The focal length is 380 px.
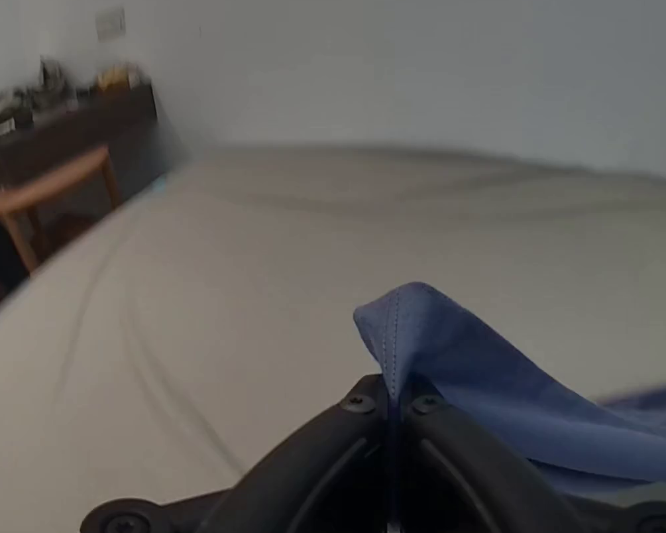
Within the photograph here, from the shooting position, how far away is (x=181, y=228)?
30.12 inches

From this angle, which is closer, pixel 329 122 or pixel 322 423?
pixel 322 423

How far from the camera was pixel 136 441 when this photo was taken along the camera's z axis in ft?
1.26

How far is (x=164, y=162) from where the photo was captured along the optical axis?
1331 millimetres

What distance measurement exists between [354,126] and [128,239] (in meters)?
0.66

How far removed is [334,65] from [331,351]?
30.94 inches

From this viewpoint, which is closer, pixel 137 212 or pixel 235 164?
pixel 137 212

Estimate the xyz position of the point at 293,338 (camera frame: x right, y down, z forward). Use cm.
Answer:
(-5.4, 9.7, 50.6)

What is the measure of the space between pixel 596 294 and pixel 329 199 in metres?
0.56

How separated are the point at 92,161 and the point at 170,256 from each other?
513mm

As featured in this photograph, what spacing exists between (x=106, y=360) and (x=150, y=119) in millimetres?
1013

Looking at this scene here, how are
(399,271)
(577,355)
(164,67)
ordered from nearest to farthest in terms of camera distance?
(577,355)
(399,271)
(164,67)

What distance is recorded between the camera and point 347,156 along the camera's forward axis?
992 mm

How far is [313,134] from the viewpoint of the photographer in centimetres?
107.1

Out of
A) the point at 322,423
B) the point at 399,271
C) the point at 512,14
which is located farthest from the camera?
the point at 512,14

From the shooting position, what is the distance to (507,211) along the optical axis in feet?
2.33

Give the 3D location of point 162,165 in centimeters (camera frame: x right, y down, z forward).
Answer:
(-67.3, -36.6, 134.4)

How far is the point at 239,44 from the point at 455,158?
2.352ft

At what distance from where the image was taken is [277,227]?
0.74 metres

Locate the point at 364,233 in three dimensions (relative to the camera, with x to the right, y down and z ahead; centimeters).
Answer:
(5.7, -6.1, 69.6)

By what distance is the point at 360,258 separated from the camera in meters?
0.64

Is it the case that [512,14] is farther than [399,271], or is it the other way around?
[512,14]

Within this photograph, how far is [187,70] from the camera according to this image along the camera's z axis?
1074mm
